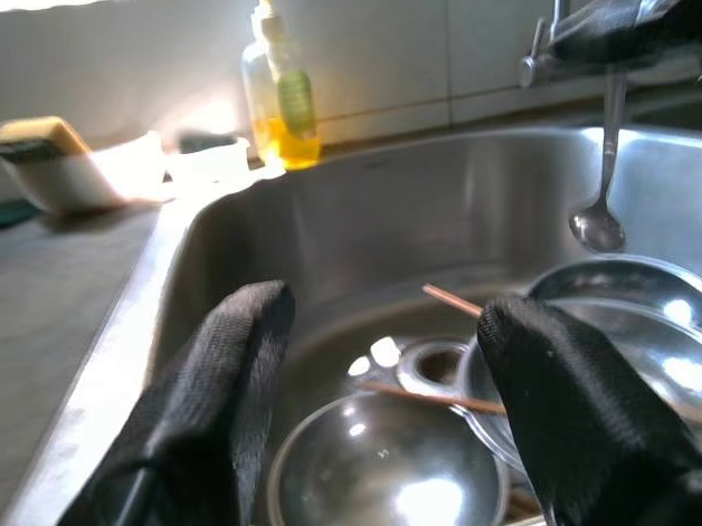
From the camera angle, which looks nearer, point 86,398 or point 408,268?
point 86,398

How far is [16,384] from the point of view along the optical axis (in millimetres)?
195

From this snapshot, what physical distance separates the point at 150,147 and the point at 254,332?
17.05 inches

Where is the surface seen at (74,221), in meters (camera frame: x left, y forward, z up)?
(0.258, 0.426, 0.038)

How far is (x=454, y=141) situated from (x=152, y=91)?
34.2 centimetres

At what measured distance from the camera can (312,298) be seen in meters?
0.523

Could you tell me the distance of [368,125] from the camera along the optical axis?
565mm

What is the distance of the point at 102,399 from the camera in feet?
0.576

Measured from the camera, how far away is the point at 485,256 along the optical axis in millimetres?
547

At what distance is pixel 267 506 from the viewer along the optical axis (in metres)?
0.273

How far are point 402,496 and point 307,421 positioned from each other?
8.5cm

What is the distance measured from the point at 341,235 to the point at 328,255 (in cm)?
2.8

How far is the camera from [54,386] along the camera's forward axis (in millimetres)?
190

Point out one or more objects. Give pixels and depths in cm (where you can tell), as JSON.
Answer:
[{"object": "smaller steel bowl", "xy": [387, 470], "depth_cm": 30.3}, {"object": "metal spoon", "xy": [598, 227]}]

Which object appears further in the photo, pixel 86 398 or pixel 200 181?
pixel 200 181

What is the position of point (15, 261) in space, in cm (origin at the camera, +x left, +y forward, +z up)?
(25.6, 34.8, 0.1)

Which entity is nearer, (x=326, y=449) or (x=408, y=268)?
(x=326, y=449)

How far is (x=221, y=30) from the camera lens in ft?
1.615
